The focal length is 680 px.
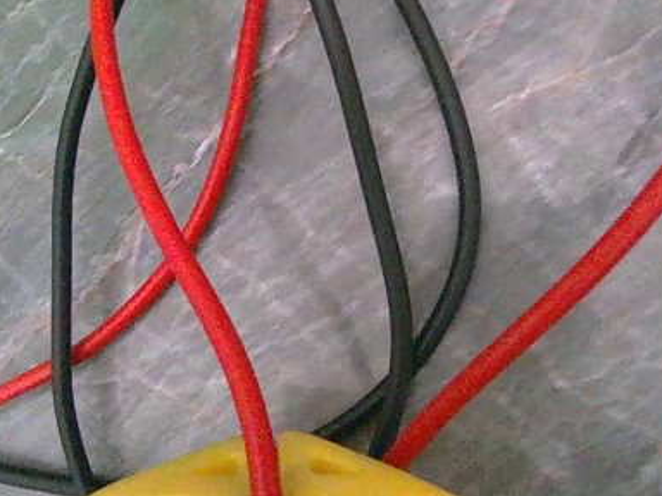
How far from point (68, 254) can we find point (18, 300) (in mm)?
17

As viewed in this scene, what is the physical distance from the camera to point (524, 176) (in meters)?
0.102

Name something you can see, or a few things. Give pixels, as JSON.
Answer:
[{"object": "red cable", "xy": [107, 68]}]

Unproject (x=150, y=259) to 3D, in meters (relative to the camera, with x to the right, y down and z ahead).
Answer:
(-0.031, 0.002, 0.114)

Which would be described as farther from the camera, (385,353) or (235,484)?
(385,353)

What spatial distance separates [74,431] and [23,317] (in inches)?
0.91

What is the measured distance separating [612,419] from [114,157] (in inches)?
3.51

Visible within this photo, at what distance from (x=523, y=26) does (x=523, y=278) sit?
3.8 centimetres

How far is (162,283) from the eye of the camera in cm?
11.1

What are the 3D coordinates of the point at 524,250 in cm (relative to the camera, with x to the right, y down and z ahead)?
(2.8, 0.0, 10.2)

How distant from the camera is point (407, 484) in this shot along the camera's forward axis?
77 millimetres

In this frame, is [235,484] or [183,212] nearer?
[235,484]

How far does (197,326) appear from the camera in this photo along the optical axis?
112 mm

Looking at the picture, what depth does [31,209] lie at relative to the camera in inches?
4.70

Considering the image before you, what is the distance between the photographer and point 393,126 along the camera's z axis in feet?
0.350

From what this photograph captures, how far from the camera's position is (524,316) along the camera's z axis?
0.308 feet

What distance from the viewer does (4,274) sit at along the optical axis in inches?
4.72
